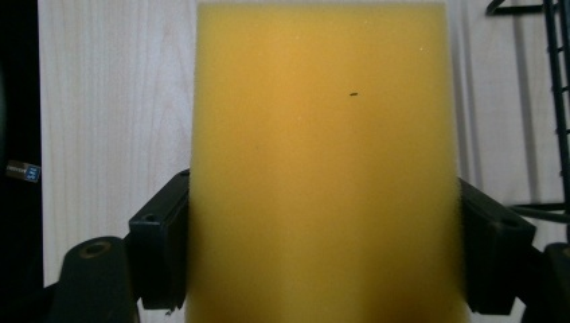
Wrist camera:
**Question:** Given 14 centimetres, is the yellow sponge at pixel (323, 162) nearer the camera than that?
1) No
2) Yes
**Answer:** 2)

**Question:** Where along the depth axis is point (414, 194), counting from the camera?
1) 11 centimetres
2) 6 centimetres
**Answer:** 2)

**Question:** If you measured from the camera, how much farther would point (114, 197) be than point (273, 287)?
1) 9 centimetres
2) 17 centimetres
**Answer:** 1)

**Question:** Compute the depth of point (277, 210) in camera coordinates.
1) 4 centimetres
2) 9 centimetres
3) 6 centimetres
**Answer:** 3)

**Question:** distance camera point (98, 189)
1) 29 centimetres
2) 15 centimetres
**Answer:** 2)

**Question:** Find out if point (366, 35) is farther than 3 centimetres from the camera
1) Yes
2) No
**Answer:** 1)

